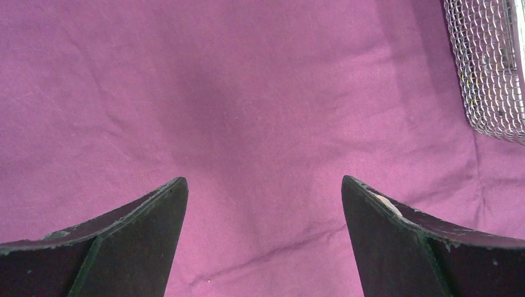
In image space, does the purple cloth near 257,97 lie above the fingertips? Yes
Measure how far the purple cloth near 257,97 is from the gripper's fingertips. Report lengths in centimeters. Roughly 10.3 centimetres
